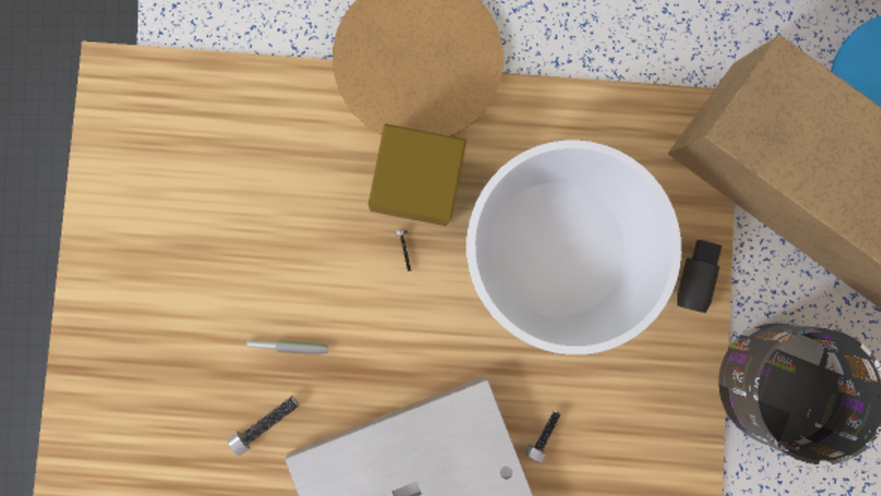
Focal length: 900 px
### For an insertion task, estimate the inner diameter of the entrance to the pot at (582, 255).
4.1 in

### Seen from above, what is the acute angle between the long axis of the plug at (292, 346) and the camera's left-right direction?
4°

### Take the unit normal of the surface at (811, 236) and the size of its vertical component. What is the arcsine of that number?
0°

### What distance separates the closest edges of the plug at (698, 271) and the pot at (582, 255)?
1.1 in

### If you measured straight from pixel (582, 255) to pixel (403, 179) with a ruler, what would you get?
4.7 in

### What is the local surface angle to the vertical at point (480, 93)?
90°

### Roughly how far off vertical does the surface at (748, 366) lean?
0°

